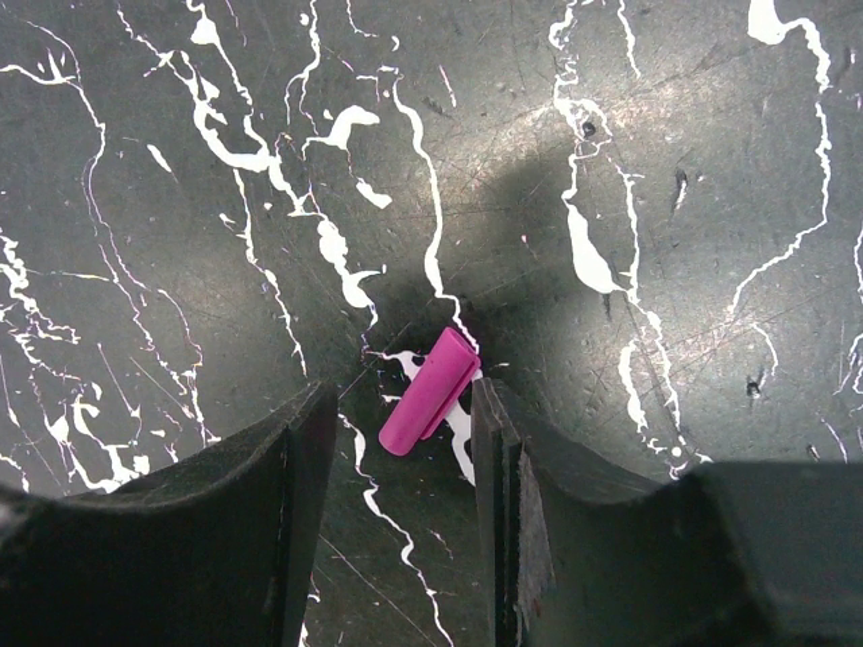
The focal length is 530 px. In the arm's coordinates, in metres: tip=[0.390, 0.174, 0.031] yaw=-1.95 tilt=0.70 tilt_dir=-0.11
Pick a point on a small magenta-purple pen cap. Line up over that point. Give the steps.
Small magenta-purple pen cap: pixel (451, 364)
Going straight down, the gripper lands at: (410, 379)
Gap right in the picture: about 0.012 m
Gap up in the picture: about 0.005 m
Picture right, in the arm's axes = (cos(yaw), sin(yaw)) = (cos(-1.95), sin(-1.95)) = (-0.370, -0.929)
Picture up, in the arm's axes = (-sin(yaw), cos(yaw)) = (0.929, -0.370)
Move = gap right * picture right + gap up * picture up = 0.012 * (-0.370, -0.929) + 0.005 * (0.929, -0.370) = (0.000, -0.013) m
Target = tip + move = (0.390, 0.174) + (0.000, -0.013) = (0.390, 0.161) m
Distance to move = sqrt(0.000^2 + (-0.013)^2) = 0.013 m
Already lined up (within 0.02 m)? 0.013 < 0.02, so yes
